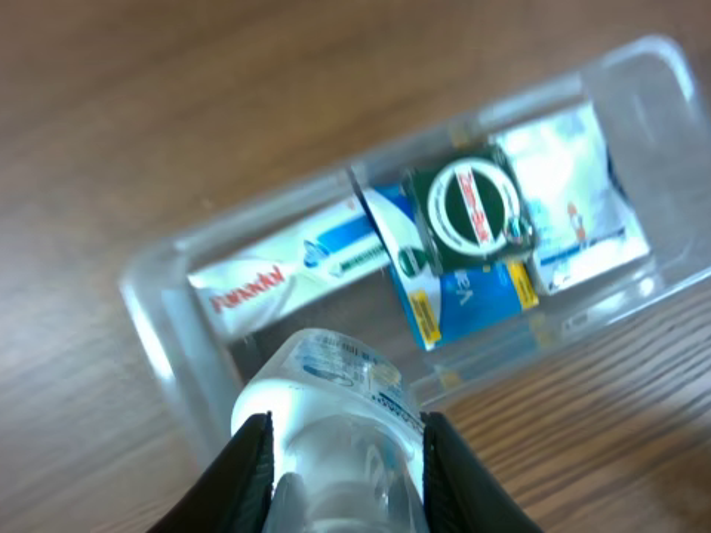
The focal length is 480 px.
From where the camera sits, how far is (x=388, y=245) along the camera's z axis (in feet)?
1.00

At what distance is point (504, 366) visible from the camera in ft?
1.13

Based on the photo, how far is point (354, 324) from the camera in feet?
1.10

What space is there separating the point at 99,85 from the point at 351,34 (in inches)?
7.09

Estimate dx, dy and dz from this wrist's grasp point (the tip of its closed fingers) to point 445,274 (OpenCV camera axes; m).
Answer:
(0.056, -0.029, 0.203)

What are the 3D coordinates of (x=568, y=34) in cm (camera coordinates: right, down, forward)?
(15.8, -17.2, 35.5)

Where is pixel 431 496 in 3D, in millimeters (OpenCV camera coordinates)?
(13, 39, 82)

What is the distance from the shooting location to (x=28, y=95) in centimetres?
32.9

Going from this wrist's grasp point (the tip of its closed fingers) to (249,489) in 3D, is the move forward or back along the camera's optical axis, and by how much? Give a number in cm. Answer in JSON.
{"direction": "back", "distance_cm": 2.3}

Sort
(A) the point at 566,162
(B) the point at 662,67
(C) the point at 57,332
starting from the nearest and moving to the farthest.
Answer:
(A) the point at 566,162, (C) the point at 57,332, (B) the point at 662,67

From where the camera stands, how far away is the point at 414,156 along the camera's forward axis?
34.4cm

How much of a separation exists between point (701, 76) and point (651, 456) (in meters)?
0.29

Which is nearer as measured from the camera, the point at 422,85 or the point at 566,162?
the point at 566,162

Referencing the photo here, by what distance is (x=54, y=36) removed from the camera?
1.086 ft

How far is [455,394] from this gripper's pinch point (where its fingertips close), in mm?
262

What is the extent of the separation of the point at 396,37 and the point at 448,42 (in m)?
0.04

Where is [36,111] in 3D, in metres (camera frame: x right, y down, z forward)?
(-0.220, -0.107, 0.328)

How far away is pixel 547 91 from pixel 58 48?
349 mm

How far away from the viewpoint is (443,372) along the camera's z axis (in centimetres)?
34.0

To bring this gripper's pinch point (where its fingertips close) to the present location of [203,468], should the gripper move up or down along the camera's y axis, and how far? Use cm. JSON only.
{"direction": "down", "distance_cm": 10.4}

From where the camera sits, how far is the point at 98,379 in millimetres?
324

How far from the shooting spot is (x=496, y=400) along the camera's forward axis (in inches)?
13.49

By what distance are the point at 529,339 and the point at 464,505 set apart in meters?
0.31

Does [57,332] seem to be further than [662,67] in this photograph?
No

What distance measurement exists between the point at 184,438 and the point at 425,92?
0.971 feet

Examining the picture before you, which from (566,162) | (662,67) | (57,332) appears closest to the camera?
(566,162)
